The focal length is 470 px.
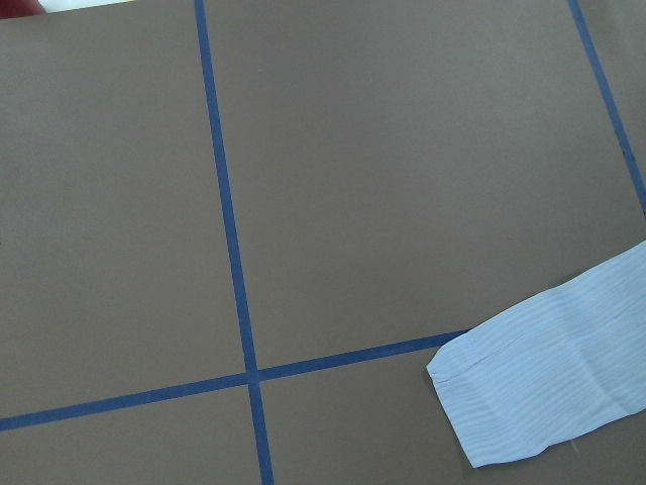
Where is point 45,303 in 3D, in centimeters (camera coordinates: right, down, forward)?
(-24.7, 5.2, 41.6)

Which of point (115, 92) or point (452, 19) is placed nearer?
point (115, 92)

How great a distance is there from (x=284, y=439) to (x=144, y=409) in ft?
0.397

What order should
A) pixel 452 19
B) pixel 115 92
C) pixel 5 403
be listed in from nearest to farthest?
pixel 5 403
pixel 115 92
pixel 452 19

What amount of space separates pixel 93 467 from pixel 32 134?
0.311 meters

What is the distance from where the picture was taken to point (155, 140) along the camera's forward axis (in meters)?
0.455

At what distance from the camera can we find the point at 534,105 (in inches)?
18.80

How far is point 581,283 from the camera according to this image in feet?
1.428

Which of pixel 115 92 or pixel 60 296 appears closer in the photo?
pixel 60 296

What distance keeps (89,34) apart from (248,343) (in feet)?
1.162

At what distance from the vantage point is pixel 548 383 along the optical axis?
413 millimetres

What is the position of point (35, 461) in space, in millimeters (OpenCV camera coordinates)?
(-239, 179, 387)

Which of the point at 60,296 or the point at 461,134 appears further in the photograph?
the point at 461,134

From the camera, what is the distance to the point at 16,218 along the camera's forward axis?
433mm

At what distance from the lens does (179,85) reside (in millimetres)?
470

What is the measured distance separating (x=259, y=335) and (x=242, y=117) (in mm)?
213

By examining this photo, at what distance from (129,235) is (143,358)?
112mm

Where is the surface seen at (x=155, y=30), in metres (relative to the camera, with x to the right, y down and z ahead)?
(-0.173, -0.221, 0.483)

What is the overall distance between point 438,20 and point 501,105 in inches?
4.50

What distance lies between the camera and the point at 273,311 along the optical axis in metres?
0.422

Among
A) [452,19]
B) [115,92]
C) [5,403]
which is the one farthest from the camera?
[452,19]

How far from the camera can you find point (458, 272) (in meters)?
0.436

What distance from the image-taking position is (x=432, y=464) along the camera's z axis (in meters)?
0.397
